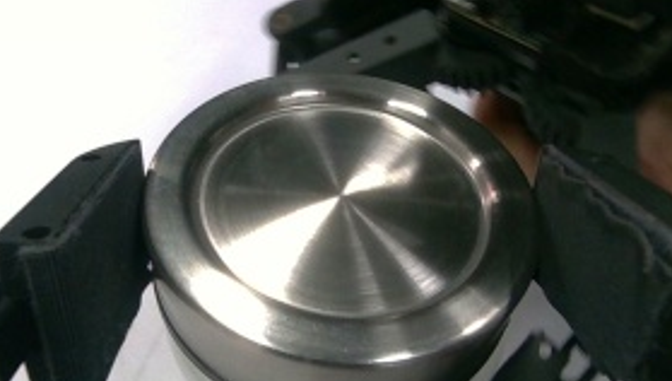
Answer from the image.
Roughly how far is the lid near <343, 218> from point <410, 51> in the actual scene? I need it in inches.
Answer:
2.3
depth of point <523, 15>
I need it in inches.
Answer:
4.6
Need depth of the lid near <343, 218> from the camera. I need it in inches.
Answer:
3.7
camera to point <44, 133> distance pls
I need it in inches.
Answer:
12.0
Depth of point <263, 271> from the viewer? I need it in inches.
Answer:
3.4
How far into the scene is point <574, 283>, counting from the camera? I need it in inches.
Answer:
3.6
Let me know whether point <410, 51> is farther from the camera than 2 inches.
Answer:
yep
